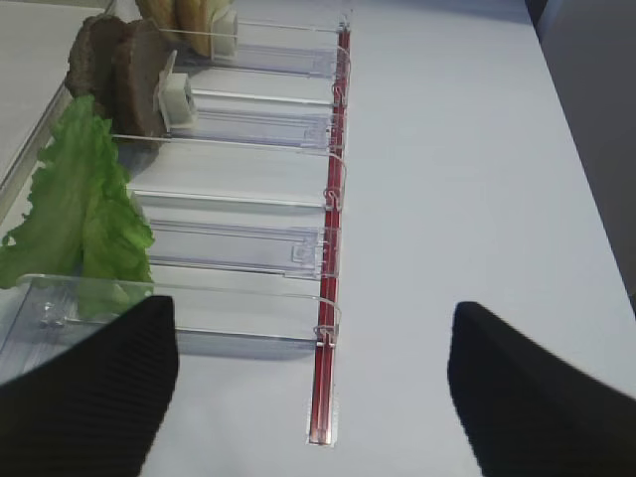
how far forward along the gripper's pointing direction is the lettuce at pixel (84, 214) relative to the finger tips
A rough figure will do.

approx. 0.15 meters

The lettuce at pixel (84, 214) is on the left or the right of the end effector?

left

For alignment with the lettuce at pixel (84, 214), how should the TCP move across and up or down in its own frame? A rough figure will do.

left: 0.13 meters and down: 0.03 meters

